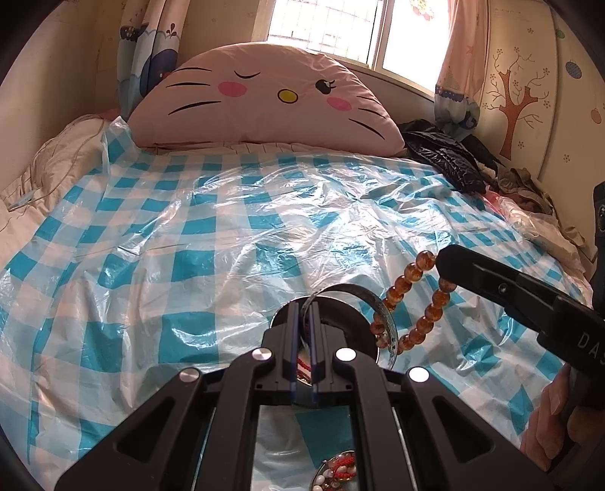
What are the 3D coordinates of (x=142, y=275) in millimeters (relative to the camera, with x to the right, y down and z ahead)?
(-196, 28, 235)

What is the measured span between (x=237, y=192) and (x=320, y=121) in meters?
0.464

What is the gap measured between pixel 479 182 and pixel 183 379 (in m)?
1.085

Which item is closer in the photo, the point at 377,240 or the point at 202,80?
the point at 377,240

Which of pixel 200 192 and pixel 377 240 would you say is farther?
pixel 200 192

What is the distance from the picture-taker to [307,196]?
0.492 m

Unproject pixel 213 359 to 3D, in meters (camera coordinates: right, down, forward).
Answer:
(-0.079, 0.092, 0.177)

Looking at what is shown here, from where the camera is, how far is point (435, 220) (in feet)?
1.519

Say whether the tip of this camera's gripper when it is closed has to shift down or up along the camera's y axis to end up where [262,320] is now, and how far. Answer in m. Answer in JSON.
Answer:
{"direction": "down", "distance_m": 0.035}

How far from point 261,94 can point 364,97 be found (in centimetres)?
42.0

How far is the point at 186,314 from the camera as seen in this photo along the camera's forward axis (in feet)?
0.665

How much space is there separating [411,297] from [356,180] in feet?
1.483

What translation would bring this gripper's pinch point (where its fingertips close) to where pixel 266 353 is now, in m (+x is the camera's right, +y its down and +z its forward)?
(-0.013, 0.002, -0.052)

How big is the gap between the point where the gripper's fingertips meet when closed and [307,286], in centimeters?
15.5

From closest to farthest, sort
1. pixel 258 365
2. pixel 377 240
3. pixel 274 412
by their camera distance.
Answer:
pixel 258 365, pixel 274 412, pixel 377 240

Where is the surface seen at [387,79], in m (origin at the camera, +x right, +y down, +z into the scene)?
(0.447, -0.934, 0.927)

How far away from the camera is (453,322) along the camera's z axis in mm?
249

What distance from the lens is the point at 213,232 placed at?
339mm

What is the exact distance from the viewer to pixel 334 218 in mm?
423

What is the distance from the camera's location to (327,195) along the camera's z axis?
498 mm

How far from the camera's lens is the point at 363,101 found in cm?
76.5

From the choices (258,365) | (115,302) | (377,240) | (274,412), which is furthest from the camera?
(377,240)

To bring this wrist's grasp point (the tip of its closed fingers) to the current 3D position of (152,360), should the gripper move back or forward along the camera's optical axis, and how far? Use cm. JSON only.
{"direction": "forward", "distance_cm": 2.6}

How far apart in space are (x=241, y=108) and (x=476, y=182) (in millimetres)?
939

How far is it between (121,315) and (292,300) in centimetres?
19.5

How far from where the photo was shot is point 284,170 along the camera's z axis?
2.002 ft

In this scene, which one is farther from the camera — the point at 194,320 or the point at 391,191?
the point at 391,191
